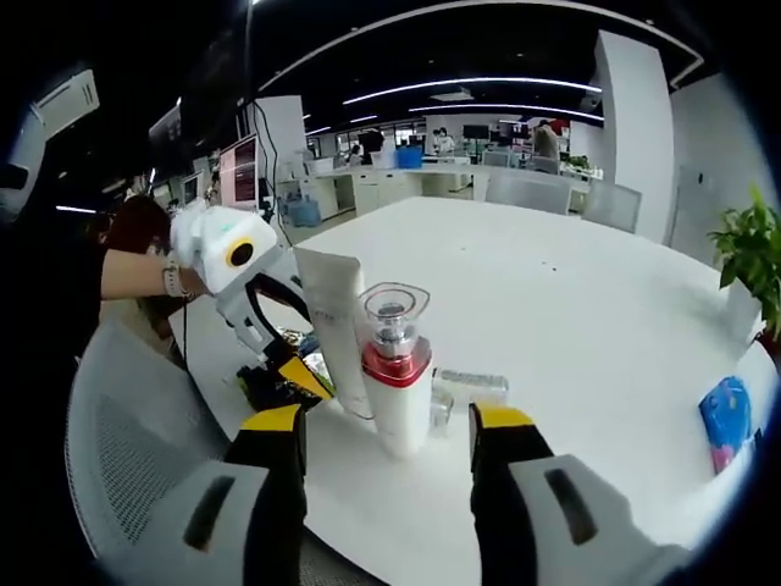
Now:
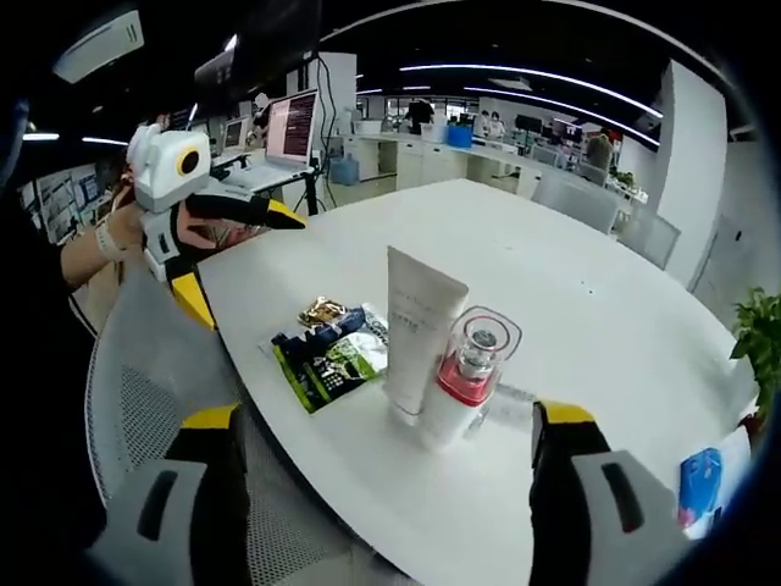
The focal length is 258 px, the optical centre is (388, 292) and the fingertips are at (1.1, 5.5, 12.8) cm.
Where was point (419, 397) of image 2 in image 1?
[365, 397]
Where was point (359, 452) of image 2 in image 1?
[324, 466]
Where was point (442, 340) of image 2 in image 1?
[356, 324]
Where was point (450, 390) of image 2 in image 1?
[376, 374]
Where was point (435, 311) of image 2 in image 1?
[340, 296]
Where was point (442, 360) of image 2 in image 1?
[362, 346]
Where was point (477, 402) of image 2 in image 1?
[405, 380]
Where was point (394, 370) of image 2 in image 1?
[333, 372]
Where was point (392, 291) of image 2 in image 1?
[305, 288]
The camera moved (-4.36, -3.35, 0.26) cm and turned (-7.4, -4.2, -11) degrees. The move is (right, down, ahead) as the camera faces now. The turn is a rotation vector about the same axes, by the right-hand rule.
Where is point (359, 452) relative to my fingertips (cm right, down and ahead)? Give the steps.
Same point in image 1: (324, 466)
Lens distortion: too large to triangulate
Depth by eye ≈ 22.1 cm
Right of the camera ≈ -2.9 cm
Down from the camera ≈ 15.9 cm
Offset = (right, down, depth) - fingertips = (-2.9, 15.9, 22.1) - (1.1, 5.5, 12.8) = (-4.0, 10.4, 9.3) cm
Would closing now pinch that exact spot? no
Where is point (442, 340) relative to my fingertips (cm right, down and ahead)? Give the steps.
Same point in image 1: (356, 324)
Lens distortion: small
Corrected for the turn = (356, 324) rotated by (7.4, 4.2, 11) degrees = (373, 286)
Shift in x = 373 - 442 = -69 px
Pixels from centre = 373 - 388 = -15 px
Depth = (focal length × move right - pixels from centre × move ahead) / shift = (258 × (-4.36) - (-15) × 0.26) / (-69) = (-1124.88 - (-3.9)) / (-69) = -1120.98 / (-69) = 16.2 cm
Right of the camera = (x - centre x) × depth / focal length = (442 - 388) × 16.2 / 258 = 3.4 cm
Down from the camera = (y - centre y) × depth / focal length = (340 - 292) × 16.2 / 258 = 3.0 cm
Offset = (right, down, depth) - fingertips = (3.4, 3.0, 16.2) - (1.1, 5.5, 12.8) = (2.3, -2.5, 3.4) cm
Would closing now pinch that exact spot? no
